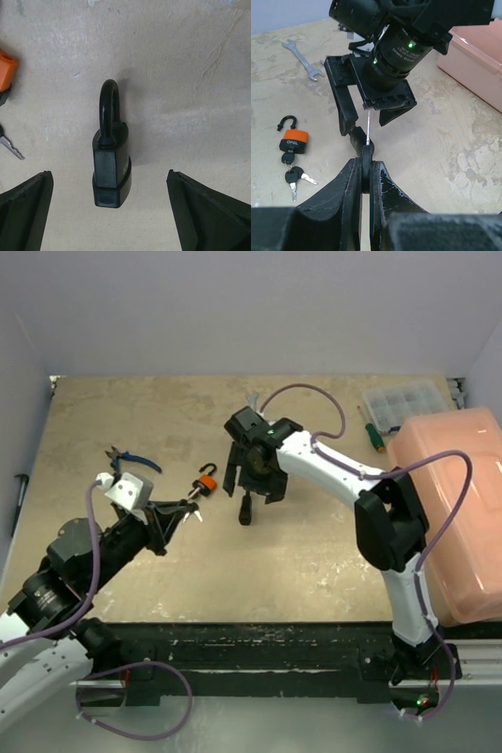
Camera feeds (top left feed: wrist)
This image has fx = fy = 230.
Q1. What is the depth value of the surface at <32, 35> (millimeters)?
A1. Close to 178 millimeters.

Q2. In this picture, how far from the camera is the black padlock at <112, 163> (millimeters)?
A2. Looks like 157 millimeters.

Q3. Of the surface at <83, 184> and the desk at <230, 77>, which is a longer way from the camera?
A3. Farther: the surface at <83, 184>

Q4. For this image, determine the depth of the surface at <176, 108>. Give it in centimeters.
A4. 19.0 centimeters from the camera.

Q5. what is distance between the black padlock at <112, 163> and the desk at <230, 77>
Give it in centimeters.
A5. Somewhere around 10.7 centimeters.

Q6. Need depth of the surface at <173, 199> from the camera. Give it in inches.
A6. Somewhere near 5.3 inches.

